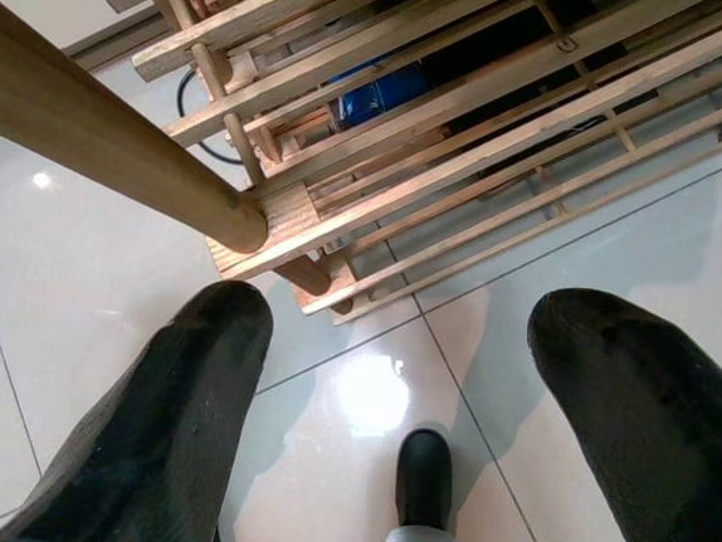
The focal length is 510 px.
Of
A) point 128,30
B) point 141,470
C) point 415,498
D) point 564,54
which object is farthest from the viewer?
point 128,30

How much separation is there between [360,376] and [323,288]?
0.294 m

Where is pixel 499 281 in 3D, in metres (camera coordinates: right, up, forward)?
(0.182, -0.013, 0.660)

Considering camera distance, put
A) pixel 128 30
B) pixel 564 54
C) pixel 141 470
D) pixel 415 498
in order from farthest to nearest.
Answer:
pixel 128 30 > pixel 415 498 > pixel 564 54 > pixel 141 470

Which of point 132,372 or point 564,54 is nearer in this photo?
point 132,372

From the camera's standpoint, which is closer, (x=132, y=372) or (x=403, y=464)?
(x=132, y=372)

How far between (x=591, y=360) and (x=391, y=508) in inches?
24.13

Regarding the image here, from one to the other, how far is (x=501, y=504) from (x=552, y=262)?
0.309 meters

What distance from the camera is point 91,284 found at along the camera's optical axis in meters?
0.717

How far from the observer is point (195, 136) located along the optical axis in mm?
251

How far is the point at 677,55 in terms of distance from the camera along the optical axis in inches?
8.99

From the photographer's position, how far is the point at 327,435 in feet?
2.138

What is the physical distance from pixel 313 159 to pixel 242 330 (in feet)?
0.526

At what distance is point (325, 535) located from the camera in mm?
627

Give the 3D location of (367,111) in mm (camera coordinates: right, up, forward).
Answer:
(8, 190, 599)

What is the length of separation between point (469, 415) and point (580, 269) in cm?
23.5

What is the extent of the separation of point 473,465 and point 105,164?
60.0 cm

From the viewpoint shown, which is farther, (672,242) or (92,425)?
(672,242)

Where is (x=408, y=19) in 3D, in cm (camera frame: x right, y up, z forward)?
(2.2, 12.0, 23.8)

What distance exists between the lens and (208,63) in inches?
9.35

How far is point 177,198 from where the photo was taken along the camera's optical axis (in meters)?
0.164

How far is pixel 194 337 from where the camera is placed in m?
0.072

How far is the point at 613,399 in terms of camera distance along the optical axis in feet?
0.248
